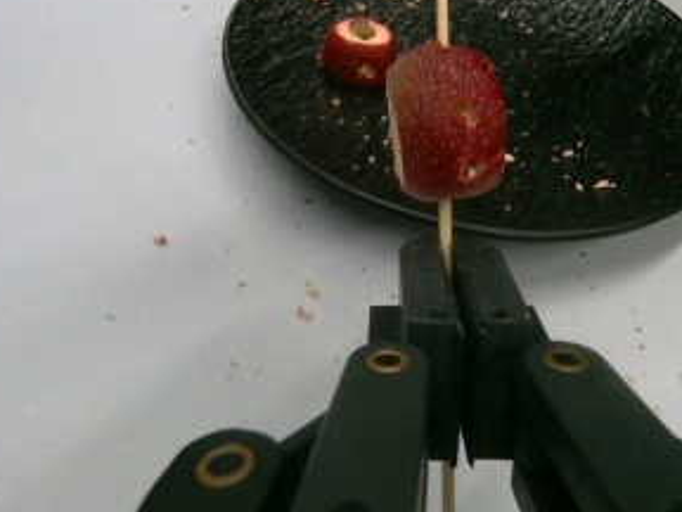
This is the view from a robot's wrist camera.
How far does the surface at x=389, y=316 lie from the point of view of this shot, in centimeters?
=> 8.9cm.
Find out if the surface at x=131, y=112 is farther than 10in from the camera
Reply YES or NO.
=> NO.
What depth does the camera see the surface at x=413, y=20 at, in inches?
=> 9.4in.
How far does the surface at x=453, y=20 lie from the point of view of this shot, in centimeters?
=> 24.3cm.
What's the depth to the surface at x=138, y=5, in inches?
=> 10.1in.
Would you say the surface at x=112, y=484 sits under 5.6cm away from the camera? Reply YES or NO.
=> NO.
